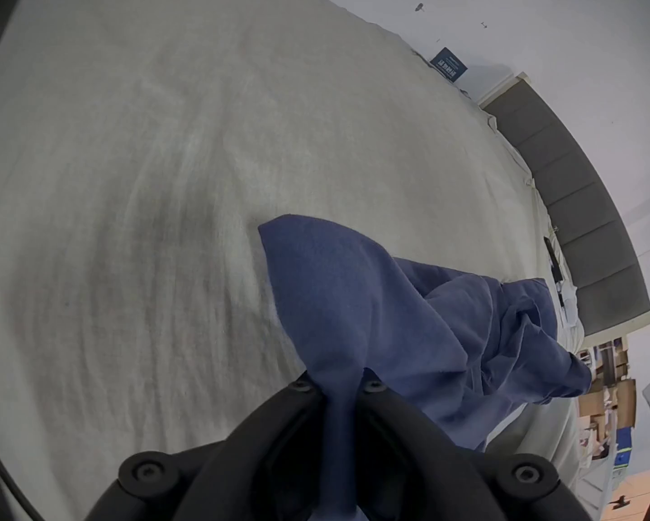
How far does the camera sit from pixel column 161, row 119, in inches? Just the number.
5.0
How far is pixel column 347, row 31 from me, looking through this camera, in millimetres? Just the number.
394
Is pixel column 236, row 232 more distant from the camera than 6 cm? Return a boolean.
True
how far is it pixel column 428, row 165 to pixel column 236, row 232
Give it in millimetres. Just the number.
263
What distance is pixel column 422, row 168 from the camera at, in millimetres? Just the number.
283
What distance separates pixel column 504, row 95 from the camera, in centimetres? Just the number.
85.1
